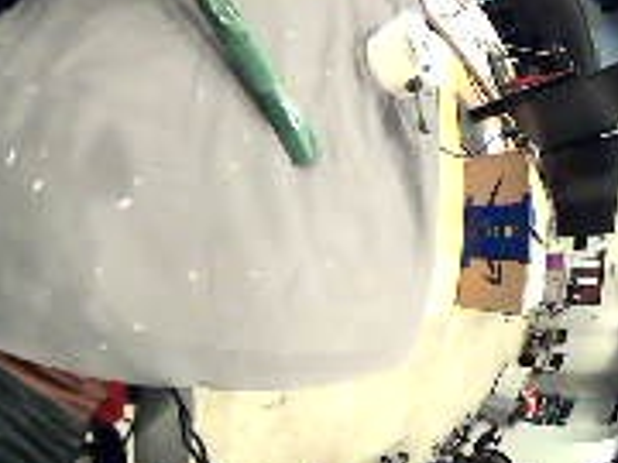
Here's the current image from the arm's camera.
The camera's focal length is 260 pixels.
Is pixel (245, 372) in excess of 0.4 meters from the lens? no
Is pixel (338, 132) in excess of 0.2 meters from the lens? yes
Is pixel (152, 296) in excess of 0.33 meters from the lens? no
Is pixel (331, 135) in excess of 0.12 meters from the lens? yes
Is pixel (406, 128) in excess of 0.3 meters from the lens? yes
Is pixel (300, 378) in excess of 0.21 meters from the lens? yes
